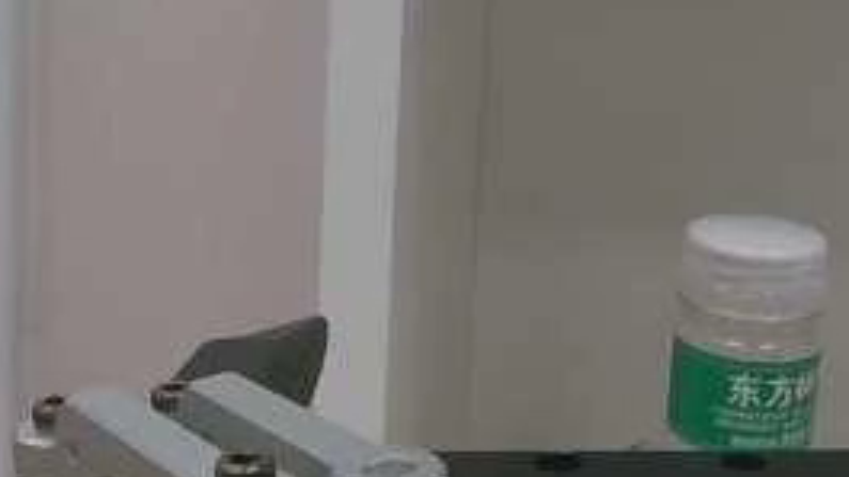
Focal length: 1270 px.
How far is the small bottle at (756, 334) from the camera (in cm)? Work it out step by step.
Actual size ≈ 3.9 cm
Edges: (676, 329), (819, 339)
Size in pixels = sqrt((819 - 676)^2 + (339 - 329)^2) = 143 px
Distance = focal length * actual size / size in pixels = 1270 * 3.9 / 143 = 34.6 cm
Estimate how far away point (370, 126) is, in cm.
30.6
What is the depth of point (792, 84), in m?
0.543
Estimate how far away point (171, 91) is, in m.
0.563
